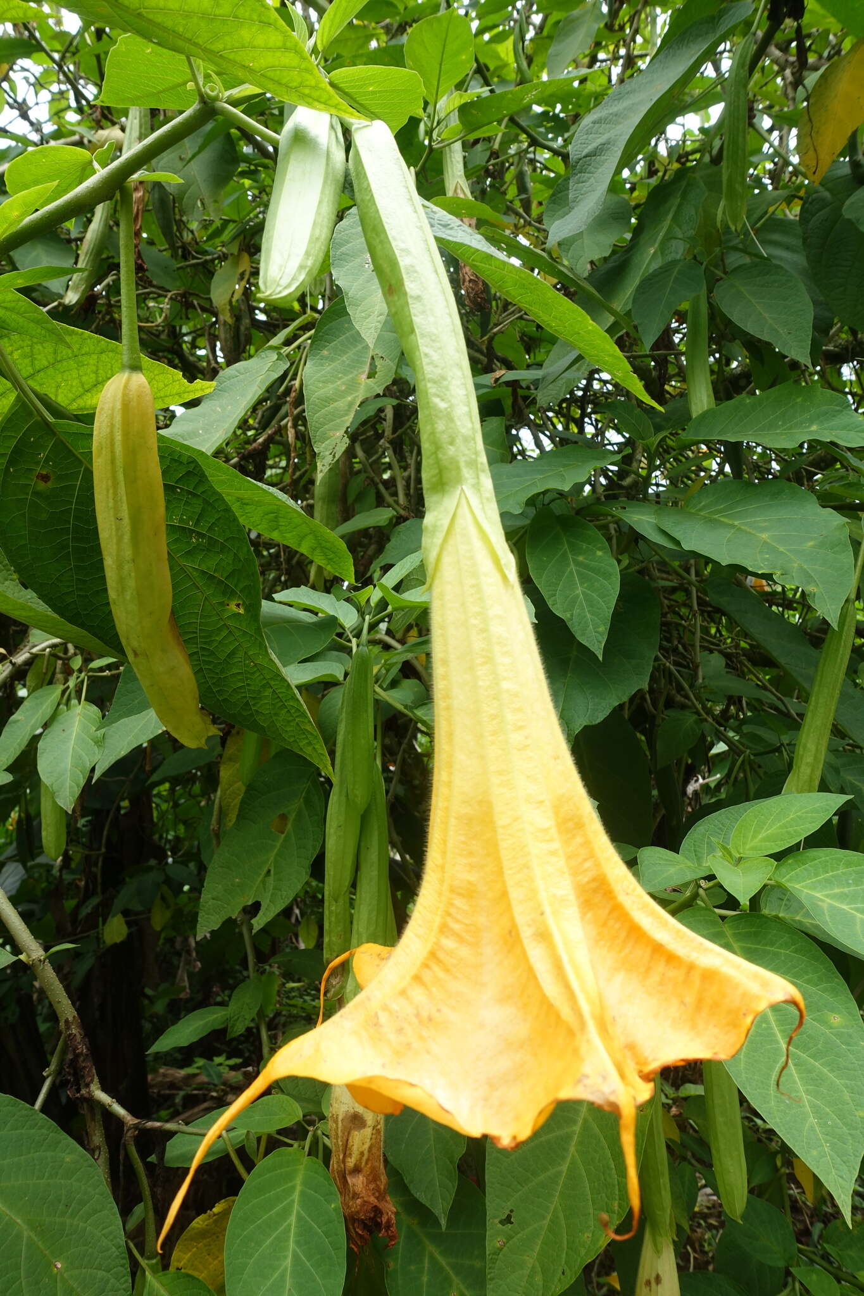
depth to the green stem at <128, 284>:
14 inches
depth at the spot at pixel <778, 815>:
17 inches
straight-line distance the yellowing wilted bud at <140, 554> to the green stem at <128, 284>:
3 inches
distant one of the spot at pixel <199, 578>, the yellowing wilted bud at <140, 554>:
The spot at pixel <199, 578>
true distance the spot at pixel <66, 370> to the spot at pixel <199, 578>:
4 inches
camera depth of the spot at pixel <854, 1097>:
15 inches
